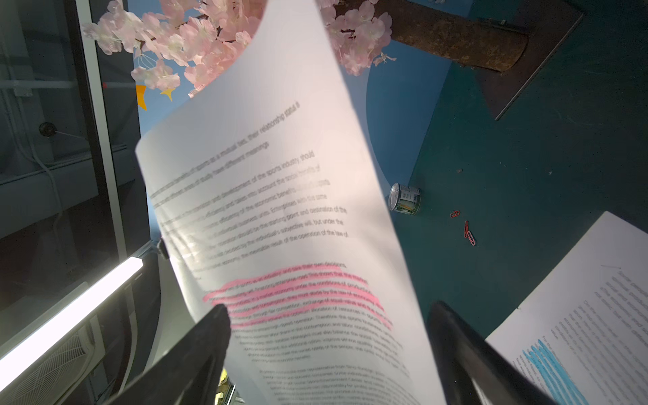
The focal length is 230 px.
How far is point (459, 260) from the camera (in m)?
0.40
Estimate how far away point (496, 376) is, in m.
0.06
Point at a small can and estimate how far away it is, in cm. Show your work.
Pixel: (403, 197)
Edge pixels: (401, 212), (407, 186)
Size in pixels = sqrt((407 - 401)**2 + (212 - 186)**2) = 27 px
Physical size ~ 6.9 cm
Distance = focal length * physical size / size in pixels = 230 * 6.9 / 27 = 58.8 cm
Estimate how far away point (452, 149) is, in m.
0.51
